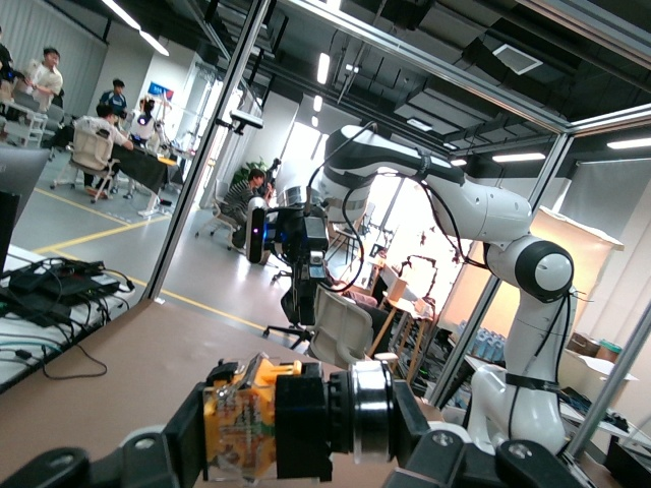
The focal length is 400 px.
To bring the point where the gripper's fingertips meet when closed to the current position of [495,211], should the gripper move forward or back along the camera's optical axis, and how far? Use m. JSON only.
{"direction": "forward", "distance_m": 0.614}

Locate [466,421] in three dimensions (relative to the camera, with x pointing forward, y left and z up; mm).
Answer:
(945, -332, -418)

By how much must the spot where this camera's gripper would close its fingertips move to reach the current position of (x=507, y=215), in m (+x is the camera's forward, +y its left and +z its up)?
(0.623, -0.368, 0.129)

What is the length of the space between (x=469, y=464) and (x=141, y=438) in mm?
93

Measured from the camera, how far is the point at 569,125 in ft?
4.486

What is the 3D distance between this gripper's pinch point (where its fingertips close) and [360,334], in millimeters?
2095

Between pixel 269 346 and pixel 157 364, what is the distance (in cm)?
49.2

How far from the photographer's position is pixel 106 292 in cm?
132.4

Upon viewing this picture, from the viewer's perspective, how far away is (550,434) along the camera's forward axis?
0.778 m

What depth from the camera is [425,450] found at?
106 mm

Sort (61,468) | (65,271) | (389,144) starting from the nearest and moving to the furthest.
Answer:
1. (61,468)
2. (389,144)
3. (65,271)

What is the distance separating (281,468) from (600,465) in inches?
86.80

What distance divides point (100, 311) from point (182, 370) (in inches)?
13.94

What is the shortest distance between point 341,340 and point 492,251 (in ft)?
4.980

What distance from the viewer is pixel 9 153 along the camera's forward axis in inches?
36.92

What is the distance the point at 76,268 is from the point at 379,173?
111.3 cm

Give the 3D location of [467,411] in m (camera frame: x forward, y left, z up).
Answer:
(0.947, -0.336, -0.394)

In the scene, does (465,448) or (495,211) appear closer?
(465,448)

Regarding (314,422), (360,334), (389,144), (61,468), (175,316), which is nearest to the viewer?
(61,468)

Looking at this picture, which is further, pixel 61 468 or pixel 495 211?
pixel 495 211

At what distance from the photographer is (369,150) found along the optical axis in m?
0.680

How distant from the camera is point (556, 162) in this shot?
1441 millimetres

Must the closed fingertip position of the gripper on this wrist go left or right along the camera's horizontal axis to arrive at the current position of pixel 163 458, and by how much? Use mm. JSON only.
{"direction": "left", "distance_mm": 36}

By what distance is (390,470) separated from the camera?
1.064m

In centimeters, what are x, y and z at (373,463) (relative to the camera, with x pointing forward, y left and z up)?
(13.6, -1.6, -7.5)

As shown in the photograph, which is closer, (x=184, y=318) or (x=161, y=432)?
(x=161, y=432)

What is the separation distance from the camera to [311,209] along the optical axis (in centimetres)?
70.6
